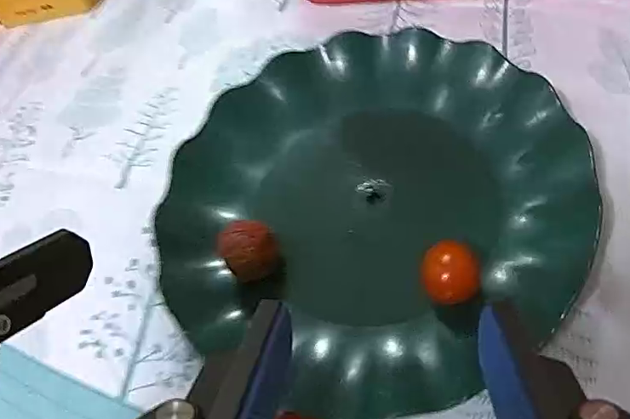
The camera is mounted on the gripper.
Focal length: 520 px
Question: What's the actual width across the small red tomato at (x=450, y=274)? A rough figure will do. Don't use digits.
Answer: Three centimetres

Question: If I'm looking through this camera, how far away is the dark green scalloped plate? A rough figure will do. Don't use digits.
Answer: Thirty-one centimetres

Question: Depth reading at the small red tomato at (x=450, y=274)? A rough figure will do. Don't use digits.
Answer: Twenty-three centimetres

